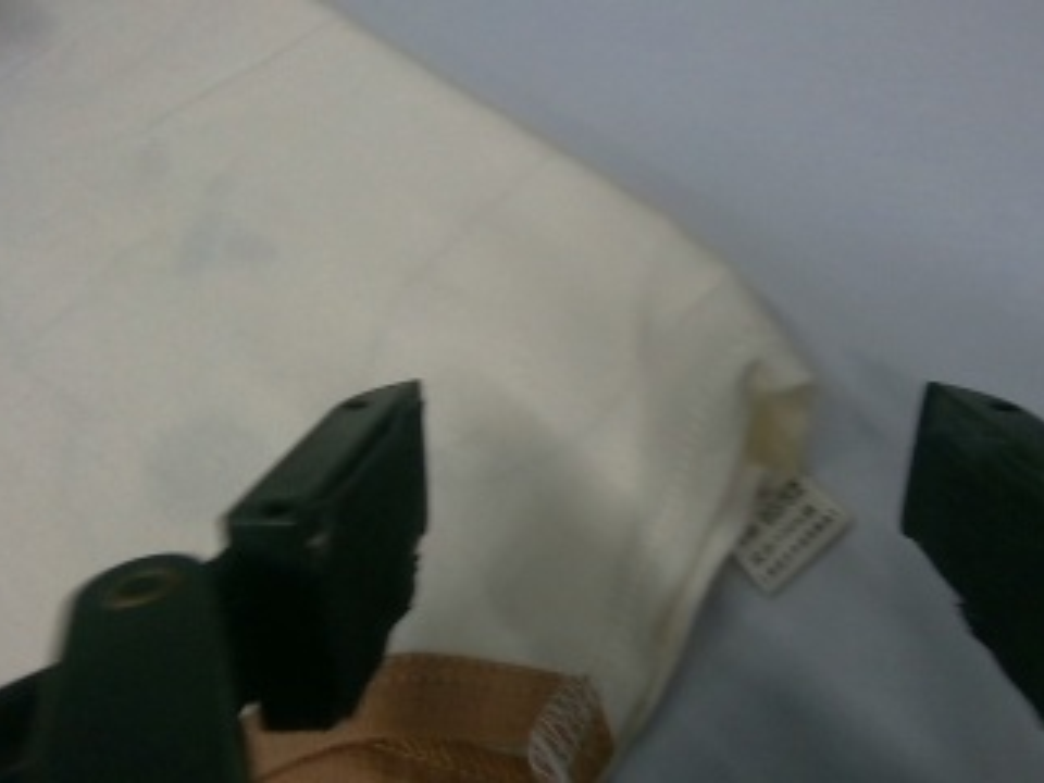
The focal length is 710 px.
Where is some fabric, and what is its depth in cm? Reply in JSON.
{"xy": [239, 233], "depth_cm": 15.3}
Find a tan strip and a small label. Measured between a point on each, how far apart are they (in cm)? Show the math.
Tan strip: pixel (445, 725), depth ≈ 9.7 cm
Small label: pixel (800, 520), depth ≈ 11.3 cm
Gap across the image ≈ 5.9 cm
Depth gap = 11.3 - 9.7 = 1.6 cm
Straight-line distance = √(gap across the image² + depth gap²) = √(5.9² + 1.6²) = 6.1 cm
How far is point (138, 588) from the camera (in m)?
0.061
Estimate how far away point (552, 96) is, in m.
0.159
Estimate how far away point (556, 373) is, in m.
0.130
